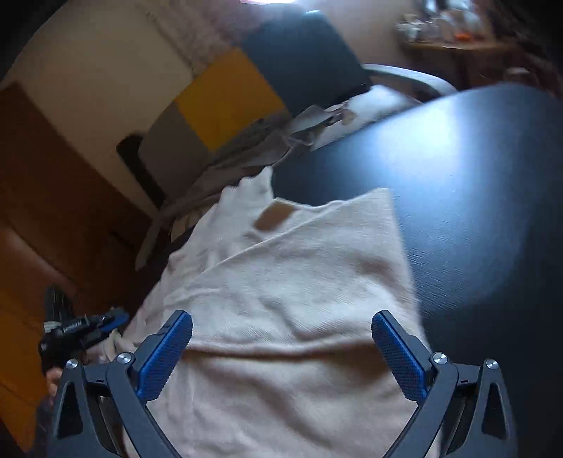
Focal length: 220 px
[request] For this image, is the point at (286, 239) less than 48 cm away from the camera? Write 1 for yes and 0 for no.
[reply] 1
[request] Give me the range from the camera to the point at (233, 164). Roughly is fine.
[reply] about 78 cm
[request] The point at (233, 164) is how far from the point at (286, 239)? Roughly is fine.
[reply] about 65 cm
